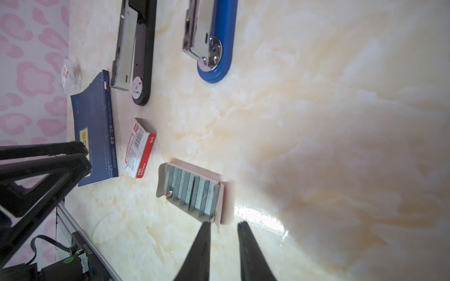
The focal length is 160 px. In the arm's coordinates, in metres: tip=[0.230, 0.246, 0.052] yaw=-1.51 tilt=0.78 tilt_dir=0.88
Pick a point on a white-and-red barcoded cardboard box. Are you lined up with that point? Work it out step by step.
White-and-red barcoded cardboard box: pixel (143, 137)
Where the gripper would land if it went straight down: (252, 208)
Error right in the picture ~ -0.147 m
Error up in the picture ~ 0.059 m
Picture right, in the arm's axes = (cos(yaw), sin(yaw)) = (cos(-1.51), sin(-1.51)) = (0.061, -0.998)
Picture up, in the arm's axes = (-sin(yaw), cos(yaw)) = (0.998, 0.061)
Move = error right * picture right + error up * picture up = -0.147 * (0.061, -0.998) + 0.059 * (0.998, 0.061) = (0.050, 0.150) m
New position = tip + move = (0.230, 0.246) + (0.050, 0.150) = (0.280, 0.396) m
Distance to move = sqrt(0.050**2 + 0.150**2) = 0.158 m
Lined up (within 0.02 m)? 0.158 >= 0.02, so no
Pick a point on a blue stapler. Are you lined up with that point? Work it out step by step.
Blue stapler: pixel (208, 40)
Where the gripper would land if it went straight down: (252, 208)
Error right in the picture ~ -0.027 m
Error up in the picture ~ 0.130 m
Picture right, in the arm's axes = (cos(yaw), sin(yaw)) = (cos(-1.51), sin(-1.51)) = (0.061, -0.998)
Picture up, in the arm's axes = (-sin(yaw), cos(yaw)) = (0.998, 0.061)
Move = error right * picture right + error up * picture up = -0.027 * (0.061, -0.998) + 0.130 * (0.998, 0.061) = (0.128, 0.035) m
New position = tip + move = (0.230, 0.246) + (0.128, 0.035) = (0.358, 0.281) m
Distance to move = sqrt(0.128**2 + 0.035**2) = 0.133 m
Lined up (within 0.02 m)? 0.133 >= 0.02, so no
